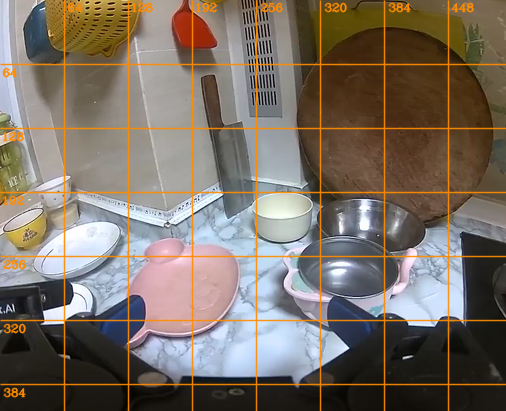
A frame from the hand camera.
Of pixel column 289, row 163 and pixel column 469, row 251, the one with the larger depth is pixel column 289, row 163.
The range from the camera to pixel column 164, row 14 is 39.8 centimeters.
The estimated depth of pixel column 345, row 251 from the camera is 37.5 centimeters.
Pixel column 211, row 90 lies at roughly 51.7 centimeters from the camera.
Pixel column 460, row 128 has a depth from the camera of 38.2 centimeters.
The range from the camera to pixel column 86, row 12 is 28.4 centimeters.
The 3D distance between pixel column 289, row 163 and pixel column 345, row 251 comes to 28.4 centimeters.
